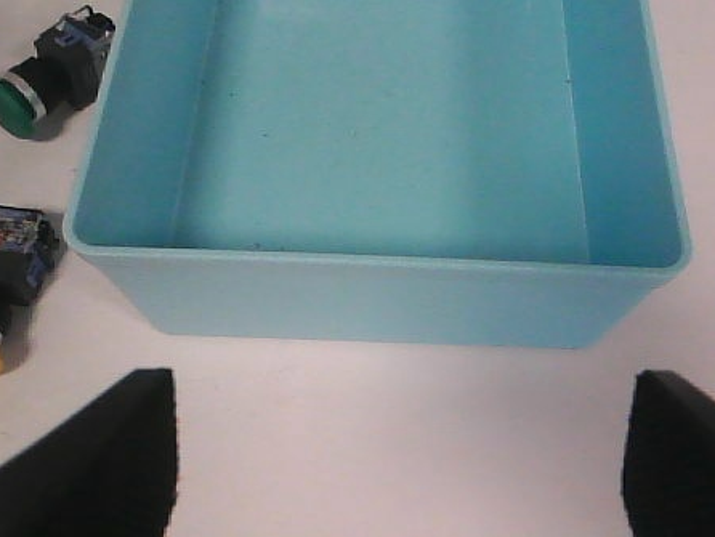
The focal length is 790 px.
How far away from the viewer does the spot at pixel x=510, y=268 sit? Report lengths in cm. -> I'd estimate 29.5 cm.
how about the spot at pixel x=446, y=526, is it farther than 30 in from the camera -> no
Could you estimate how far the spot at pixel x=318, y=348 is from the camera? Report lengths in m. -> The depth is 0.390 m.
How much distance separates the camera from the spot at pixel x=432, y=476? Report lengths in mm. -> Estimated at 362 mm.
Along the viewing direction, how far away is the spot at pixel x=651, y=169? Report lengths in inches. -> Close to 12.9 in.
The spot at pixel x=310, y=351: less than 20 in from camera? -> yes
